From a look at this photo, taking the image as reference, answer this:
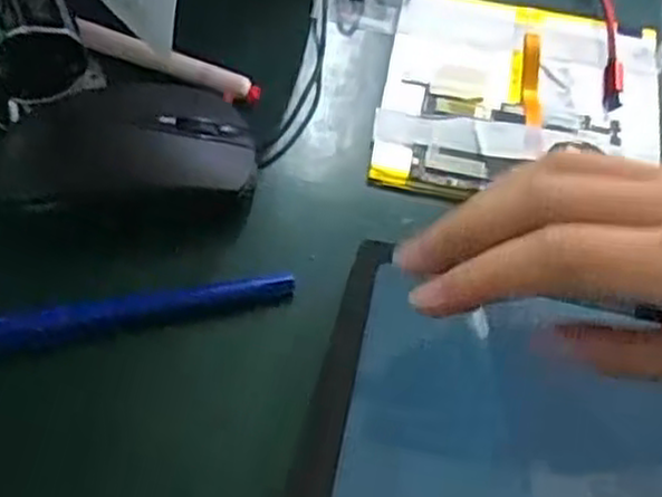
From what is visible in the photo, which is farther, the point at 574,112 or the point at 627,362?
the point at 574,112

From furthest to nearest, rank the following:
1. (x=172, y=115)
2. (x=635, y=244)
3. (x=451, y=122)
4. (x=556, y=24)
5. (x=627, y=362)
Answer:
(x=556, y=24)
(x=451, y=122)
(x=172, y=115)
(x=627, y=362)
(x=635, y=244)

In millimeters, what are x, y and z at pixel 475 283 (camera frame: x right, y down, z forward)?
(40, 10, 229)

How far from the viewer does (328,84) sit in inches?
15.66

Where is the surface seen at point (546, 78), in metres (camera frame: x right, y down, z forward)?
(0.104, -0.081, 0.400)

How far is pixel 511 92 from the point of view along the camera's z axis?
1.298 ft

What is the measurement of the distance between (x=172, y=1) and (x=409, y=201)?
0.426 ft

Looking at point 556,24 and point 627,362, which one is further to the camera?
point 556,24

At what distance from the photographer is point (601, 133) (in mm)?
384

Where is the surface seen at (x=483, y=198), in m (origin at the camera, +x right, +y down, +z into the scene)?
(0.044, -0.014, 0.239)

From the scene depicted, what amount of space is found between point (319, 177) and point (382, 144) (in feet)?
0.107

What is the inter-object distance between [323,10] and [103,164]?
0.490 feet

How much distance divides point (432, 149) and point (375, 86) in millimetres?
49

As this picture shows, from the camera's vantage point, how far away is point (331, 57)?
40.8cm

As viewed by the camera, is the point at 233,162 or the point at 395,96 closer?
the point at 233,162

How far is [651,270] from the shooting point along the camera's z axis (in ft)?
0.718

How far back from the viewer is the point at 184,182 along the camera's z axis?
1.112 ft

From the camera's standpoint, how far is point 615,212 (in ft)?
0.749

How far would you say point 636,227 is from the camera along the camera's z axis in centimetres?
22.4

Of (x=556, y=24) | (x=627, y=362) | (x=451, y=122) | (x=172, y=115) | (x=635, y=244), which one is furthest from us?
(x=556, y=24)

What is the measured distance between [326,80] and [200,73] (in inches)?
2.40

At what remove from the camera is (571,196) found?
23.2cm

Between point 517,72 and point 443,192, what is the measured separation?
82mm
